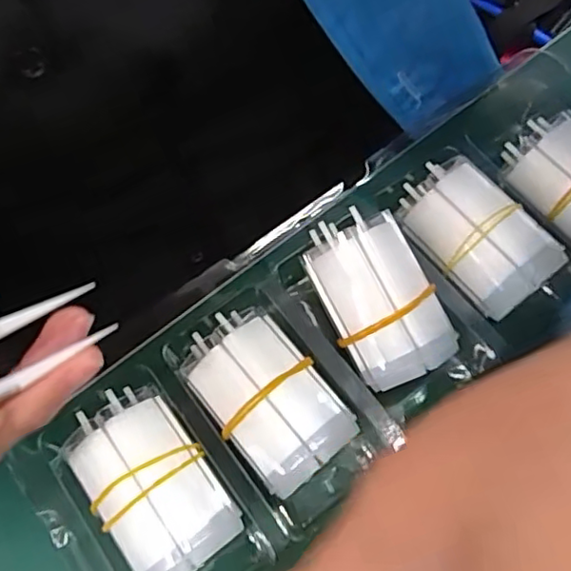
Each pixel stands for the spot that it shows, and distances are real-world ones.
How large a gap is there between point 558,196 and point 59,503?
22.1cm

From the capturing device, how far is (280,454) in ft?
0.68

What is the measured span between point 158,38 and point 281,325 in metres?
0.11

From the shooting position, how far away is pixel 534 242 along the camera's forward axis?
23.6cm

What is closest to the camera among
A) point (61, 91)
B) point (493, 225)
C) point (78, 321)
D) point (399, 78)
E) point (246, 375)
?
point (78, 321)

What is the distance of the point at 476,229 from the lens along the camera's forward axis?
0.24 m

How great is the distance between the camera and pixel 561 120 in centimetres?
25.7

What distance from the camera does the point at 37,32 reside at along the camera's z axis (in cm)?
17.9

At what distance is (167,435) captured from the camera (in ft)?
0.68

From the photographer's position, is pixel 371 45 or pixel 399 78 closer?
pixel 371 45

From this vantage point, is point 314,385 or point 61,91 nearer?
point 61,91

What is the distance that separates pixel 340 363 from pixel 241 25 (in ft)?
0.41

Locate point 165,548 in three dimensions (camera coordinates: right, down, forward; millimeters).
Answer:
(-38, 82, 193)

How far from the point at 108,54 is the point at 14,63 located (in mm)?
29

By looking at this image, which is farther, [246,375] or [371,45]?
[371,45]

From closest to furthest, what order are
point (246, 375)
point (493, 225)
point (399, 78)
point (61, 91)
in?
point (61, 91) → point (246, 375) → point (493, 225) → point (399, 78)

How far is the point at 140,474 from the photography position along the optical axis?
0.20 metres

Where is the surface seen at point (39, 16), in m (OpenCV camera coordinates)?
(-0.074, -0.081, 0.177)

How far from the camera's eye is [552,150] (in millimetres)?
249

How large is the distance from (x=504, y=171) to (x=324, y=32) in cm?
9.7

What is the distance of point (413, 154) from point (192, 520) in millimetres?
170

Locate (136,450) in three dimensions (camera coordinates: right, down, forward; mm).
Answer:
(-49, 54, 201)

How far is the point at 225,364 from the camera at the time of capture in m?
0.21
